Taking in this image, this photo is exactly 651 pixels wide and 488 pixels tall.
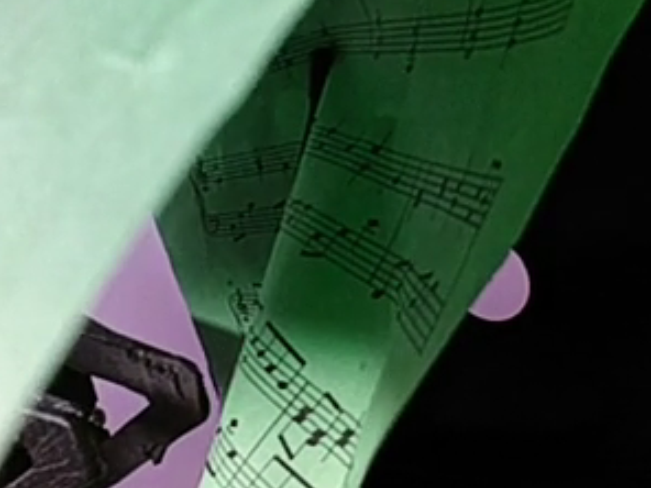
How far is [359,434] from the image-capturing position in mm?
111

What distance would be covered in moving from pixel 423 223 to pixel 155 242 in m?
0.511

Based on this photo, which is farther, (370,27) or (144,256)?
(144,256)

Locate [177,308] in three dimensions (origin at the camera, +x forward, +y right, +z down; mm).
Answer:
(616, -123, 55)

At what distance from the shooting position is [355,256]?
0.124 meters

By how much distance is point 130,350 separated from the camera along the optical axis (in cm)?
18.7

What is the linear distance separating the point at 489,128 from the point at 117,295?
0.528 metres

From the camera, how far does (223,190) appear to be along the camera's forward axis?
20.6cm

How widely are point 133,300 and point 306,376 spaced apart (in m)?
0.502

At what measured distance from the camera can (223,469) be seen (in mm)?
133

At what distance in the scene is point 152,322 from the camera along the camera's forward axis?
2.001 ft

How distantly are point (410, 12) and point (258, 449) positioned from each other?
0.080 metres

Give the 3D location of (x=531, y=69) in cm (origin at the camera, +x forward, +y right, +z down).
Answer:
(10.5, 3.0, -2.5)

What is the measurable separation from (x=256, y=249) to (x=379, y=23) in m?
0.087

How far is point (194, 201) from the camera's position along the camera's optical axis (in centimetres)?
21.8

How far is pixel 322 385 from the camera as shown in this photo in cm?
12.1

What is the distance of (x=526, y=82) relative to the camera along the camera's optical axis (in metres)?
0.105

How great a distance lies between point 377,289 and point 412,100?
0.104 feet

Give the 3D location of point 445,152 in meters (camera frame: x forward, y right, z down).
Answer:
(0.115, 0.019, -0.014)
